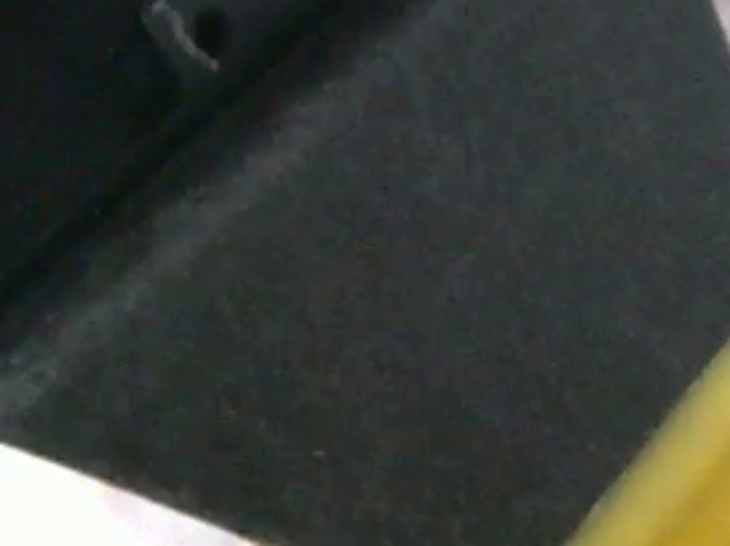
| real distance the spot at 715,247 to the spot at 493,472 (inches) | 1 |
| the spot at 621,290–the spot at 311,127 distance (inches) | 1 |
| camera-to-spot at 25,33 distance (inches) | 2 |
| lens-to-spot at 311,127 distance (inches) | 2 |
